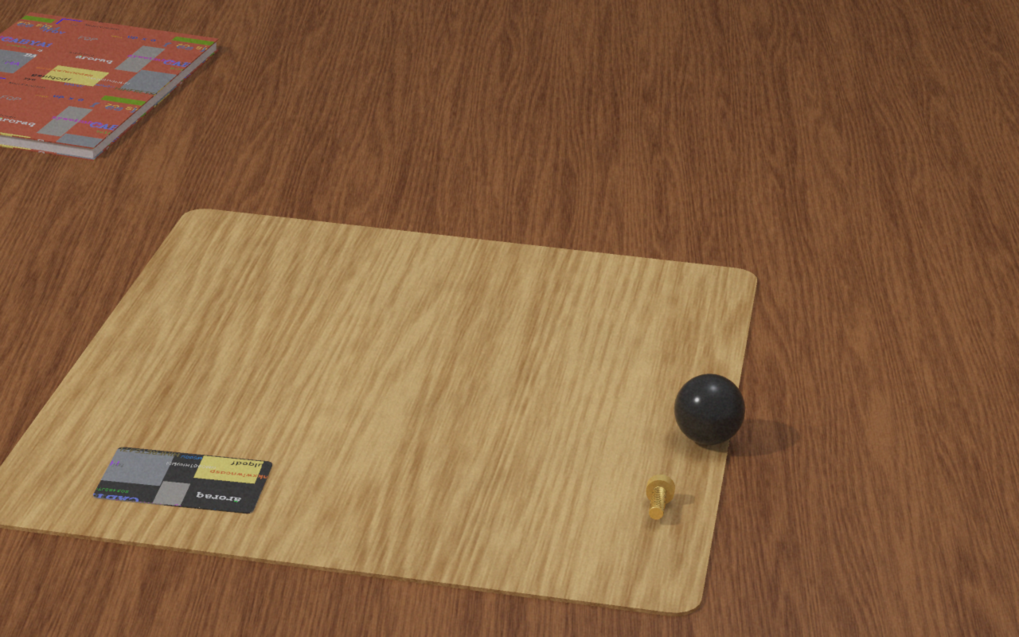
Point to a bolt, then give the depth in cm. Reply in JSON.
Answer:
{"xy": [659, 494], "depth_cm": 124.2}

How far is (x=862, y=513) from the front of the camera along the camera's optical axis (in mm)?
1261

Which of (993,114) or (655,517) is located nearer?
(655,517)

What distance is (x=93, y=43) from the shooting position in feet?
5.955

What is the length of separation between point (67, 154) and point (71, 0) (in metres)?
0.326

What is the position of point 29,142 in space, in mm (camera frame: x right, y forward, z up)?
(-337, 1647, 123)

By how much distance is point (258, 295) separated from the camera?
1.457 meters

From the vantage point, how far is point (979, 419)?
136.0cm

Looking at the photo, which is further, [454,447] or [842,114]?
[842,114]

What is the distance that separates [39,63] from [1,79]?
0.138 feet

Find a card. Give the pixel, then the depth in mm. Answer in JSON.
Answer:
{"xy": [184, 480], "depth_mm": 1254}

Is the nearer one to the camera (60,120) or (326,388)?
(326,388)

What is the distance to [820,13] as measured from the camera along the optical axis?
78.12 inches

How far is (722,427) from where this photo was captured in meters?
1.294

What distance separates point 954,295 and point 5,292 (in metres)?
0.599

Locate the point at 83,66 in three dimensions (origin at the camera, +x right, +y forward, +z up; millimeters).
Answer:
(-321, 1771, 190)

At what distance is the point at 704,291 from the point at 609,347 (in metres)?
0.104

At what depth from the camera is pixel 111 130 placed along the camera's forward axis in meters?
1.661

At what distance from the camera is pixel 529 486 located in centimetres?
126.6
